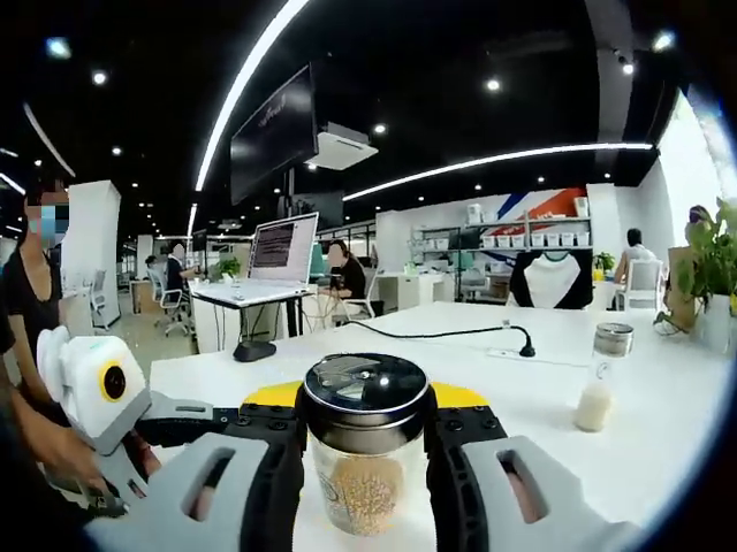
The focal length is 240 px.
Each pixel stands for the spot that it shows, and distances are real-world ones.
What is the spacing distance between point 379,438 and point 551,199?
5582 mm

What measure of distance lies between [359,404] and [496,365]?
0.414 m

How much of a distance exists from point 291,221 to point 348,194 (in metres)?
4.826

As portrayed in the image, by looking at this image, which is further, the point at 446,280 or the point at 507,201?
the point at 507,201

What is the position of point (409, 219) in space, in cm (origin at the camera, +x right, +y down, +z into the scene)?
(105.5, -138.2, 577.8)

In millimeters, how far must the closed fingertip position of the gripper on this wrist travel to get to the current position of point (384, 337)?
509

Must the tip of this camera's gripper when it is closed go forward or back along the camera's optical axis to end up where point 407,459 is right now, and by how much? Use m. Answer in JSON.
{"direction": "back", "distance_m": 0.043}

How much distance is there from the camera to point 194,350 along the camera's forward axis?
7.014ft

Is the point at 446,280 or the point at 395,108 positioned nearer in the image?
the point at 395,108

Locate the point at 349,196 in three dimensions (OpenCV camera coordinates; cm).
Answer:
(-37.5, -179.1, 527.2)

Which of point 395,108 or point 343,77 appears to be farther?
point 395,108

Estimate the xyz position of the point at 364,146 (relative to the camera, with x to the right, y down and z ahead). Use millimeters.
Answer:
(-22, -1694, 2877)

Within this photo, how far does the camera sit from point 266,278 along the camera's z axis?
2.651ft

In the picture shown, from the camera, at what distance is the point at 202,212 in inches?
204.22

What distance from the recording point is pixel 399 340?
590 mm

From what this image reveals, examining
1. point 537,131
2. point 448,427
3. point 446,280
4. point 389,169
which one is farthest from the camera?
point 389,169

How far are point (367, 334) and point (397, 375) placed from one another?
573 millimetres

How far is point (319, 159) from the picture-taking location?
3.191 meters

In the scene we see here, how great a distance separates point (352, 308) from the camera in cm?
247.2

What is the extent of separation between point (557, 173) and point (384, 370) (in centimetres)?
565.3

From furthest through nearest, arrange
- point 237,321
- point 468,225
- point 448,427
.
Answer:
point 468,225 → point 237,321 → point 448,427

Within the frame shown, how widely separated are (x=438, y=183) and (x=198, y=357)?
566.5 centimetres

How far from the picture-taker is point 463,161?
3.427 meters

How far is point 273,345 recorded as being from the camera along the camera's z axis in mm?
495

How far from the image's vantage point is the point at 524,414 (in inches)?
8.80

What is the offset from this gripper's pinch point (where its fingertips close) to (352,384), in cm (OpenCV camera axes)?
(-1.7, -1.0, -3.4)

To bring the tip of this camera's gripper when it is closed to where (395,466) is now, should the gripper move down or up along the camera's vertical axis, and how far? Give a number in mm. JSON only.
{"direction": "down", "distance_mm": 28}
